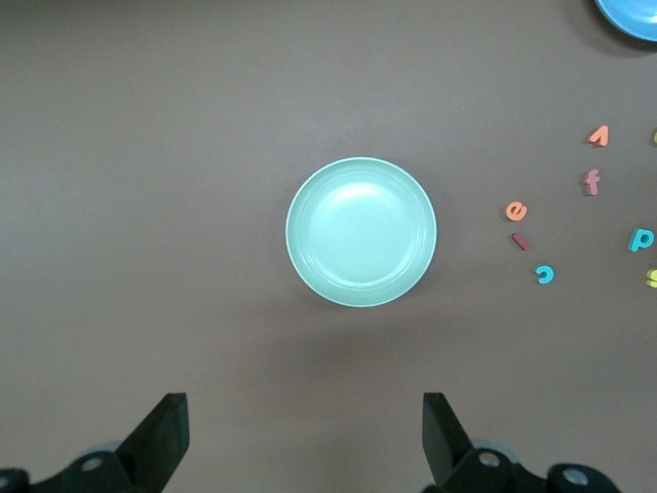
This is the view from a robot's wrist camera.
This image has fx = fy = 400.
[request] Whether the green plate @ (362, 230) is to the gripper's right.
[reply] yes
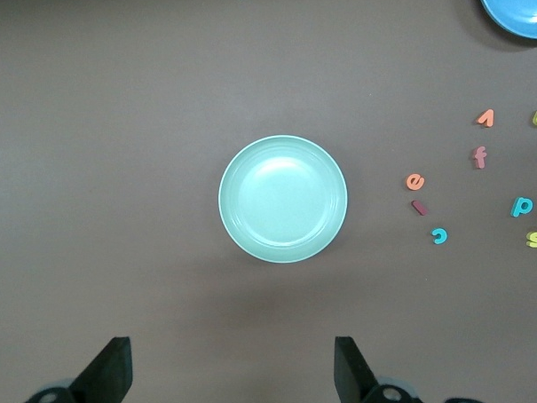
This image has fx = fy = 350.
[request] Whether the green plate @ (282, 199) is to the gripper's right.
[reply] yes
